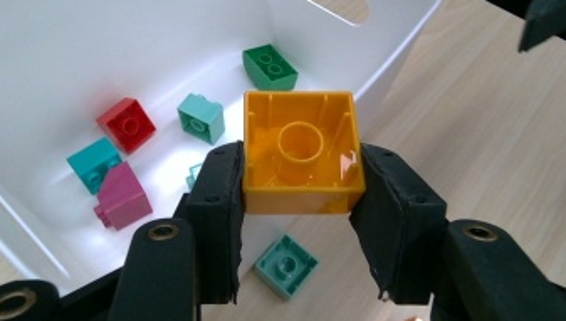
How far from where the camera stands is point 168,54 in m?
0.309

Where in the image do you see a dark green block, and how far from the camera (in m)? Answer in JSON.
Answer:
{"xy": [272, 68], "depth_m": 0.332}

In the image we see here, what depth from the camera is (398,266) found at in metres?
0.074

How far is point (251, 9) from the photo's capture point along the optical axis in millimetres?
330

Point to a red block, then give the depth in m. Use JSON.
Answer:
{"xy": [131, 123], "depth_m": 0.286}

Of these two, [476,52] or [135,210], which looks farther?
[476,52]

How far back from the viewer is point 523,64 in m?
0.416

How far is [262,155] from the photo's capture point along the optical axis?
0.333 ft

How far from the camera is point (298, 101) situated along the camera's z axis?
9.9 centimetres

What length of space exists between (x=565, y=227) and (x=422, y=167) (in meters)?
0.124

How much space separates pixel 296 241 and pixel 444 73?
0.253 metres

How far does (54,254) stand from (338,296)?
0.181 meters

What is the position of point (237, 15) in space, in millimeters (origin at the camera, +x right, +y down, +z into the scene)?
(-42, -133, 333)

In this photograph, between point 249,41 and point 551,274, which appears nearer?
point 551,274

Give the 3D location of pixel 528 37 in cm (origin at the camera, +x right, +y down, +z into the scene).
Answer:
(10.4, -5.2, 15.7)

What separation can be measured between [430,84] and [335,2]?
0.155 metres

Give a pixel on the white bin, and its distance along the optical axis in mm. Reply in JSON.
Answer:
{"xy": [17, 207], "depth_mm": 200}

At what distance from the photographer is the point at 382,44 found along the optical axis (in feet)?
0.899

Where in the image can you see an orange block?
(301, 155)

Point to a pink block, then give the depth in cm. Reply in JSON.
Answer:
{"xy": [121, 199], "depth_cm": 23.8}

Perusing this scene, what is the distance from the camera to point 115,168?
250mm

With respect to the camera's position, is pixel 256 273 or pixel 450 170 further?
pixel 450 170
